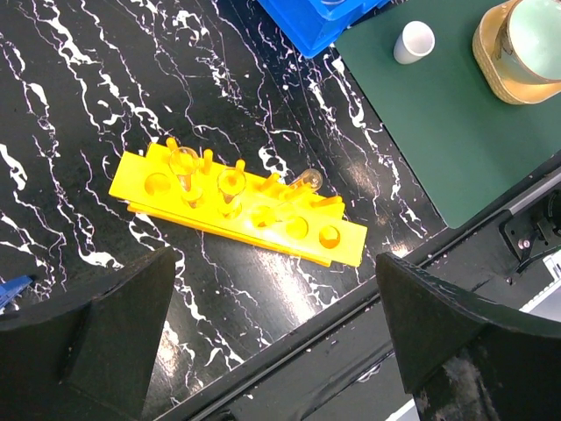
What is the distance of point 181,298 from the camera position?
368 mm

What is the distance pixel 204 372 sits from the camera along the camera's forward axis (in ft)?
1.196

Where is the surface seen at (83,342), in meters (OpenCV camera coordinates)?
(-0.045, 0.030, 0.078)

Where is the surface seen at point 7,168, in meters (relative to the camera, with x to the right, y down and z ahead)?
(-0.282, -0.046, 0.347)

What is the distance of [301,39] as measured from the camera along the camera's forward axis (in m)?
0.411

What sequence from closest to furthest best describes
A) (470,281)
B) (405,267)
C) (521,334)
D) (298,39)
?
(521,334) → (405,267) → (298,39) → (470,281)

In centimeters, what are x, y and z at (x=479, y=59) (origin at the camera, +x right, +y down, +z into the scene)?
(27.2, -21.2, 46.4)

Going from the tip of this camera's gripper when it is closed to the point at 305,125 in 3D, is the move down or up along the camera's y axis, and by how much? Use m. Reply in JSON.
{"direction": "up", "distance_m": 0.128}

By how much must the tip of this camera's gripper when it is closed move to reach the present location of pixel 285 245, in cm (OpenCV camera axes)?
(0.5, 0.9, 15.8)

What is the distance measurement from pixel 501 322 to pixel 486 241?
1.455 feet

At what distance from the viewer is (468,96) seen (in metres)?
0.476

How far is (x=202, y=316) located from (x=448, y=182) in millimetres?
354

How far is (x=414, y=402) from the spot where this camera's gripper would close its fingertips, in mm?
73

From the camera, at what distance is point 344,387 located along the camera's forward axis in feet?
1.285

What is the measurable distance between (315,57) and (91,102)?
271 mm

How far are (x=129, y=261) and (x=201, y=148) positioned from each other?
0.147 m

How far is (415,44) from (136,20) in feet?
1.112

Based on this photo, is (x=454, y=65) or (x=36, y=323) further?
(x=454, y=65)

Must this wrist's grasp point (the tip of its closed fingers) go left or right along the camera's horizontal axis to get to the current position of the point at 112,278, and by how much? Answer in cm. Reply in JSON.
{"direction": "left", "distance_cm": 5.0}

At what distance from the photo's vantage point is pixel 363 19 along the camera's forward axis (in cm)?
45.7

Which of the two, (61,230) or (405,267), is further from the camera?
(61,230)

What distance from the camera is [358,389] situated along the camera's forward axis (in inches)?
15.47

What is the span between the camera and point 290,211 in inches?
12.21

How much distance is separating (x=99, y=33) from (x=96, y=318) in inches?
16.14

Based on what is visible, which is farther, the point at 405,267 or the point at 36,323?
the point at 405,267

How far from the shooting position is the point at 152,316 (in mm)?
121

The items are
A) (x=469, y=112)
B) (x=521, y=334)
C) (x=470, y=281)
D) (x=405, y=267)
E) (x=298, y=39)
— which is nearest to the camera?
(x=521, y=334)
